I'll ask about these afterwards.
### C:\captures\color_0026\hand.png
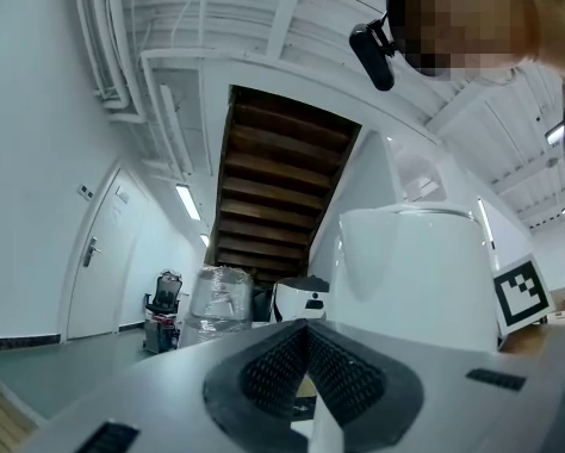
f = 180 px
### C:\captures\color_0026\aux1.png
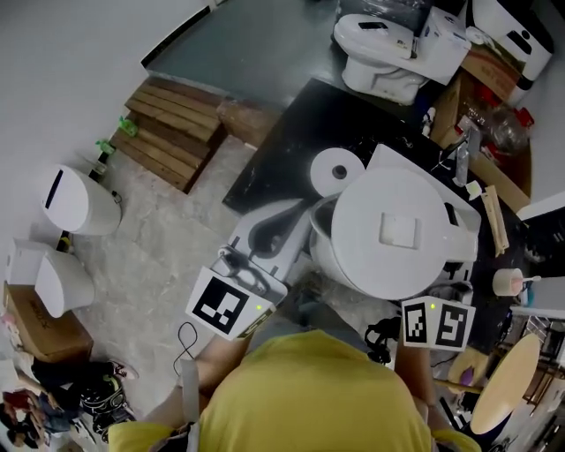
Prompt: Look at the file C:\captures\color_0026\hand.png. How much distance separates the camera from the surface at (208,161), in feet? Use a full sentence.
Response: From the lens, the surface at (208,161) is about 7.2 ft away.

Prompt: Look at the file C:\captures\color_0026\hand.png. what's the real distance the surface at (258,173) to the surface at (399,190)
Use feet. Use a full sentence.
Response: From the surface at (258,173) to the surface at (399,190) it is 4.6 ft.

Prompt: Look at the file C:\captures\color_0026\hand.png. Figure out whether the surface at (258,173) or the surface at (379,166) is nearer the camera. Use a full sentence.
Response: In the comparison between the surface at (379,166) and the surface at (258,173), the closer to the camera is the surface at (379,166).

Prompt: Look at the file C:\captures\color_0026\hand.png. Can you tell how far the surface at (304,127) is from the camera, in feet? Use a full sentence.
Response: The surface at (304,127) is at a depth of 5.3 ft.

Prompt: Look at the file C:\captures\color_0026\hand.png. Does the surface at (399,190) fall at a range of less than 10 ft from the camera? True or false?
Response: True

